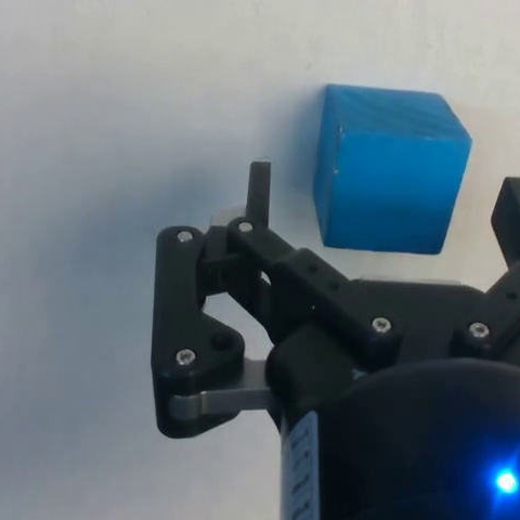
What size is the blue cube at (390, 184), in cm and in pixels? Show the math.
Physical size ~ 6.7 cm
Opposite edges: (385, 250), (398, 91)
Size in pixels = sqrt((398 - 385)**2 + (250 - 91)**2) = 160 px
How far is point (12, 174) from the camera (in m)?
0.29
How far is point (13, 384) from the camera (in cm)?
35.4
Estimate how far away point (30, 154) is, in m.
0.28
